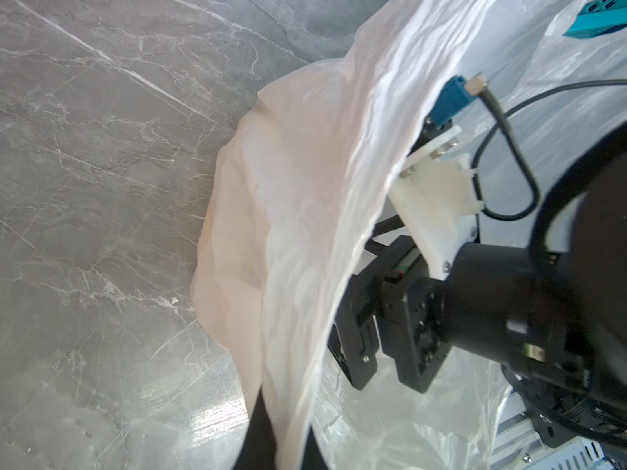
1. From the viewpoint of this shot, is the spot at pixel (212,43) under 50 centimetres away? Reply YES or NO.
YES
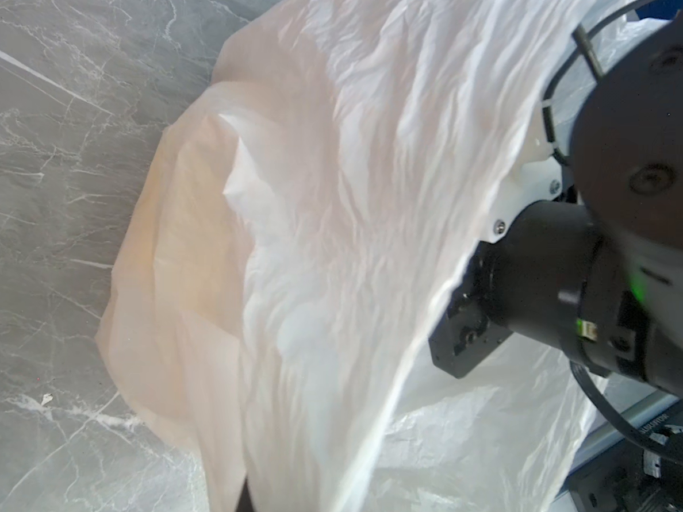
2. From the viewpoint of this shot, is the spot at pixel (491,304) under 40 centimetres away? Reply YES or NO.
YES
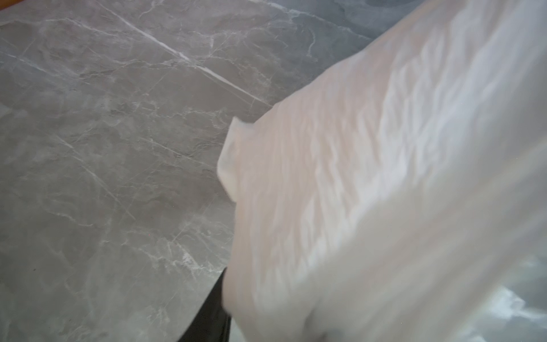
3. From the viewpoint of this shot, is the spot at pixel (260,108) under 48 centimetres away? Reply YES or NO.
YES
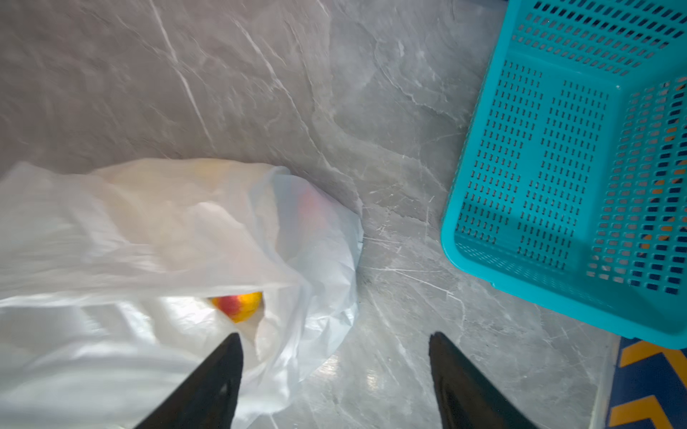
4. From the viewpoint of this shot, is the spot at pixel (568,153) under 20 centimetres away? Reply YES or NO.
NO
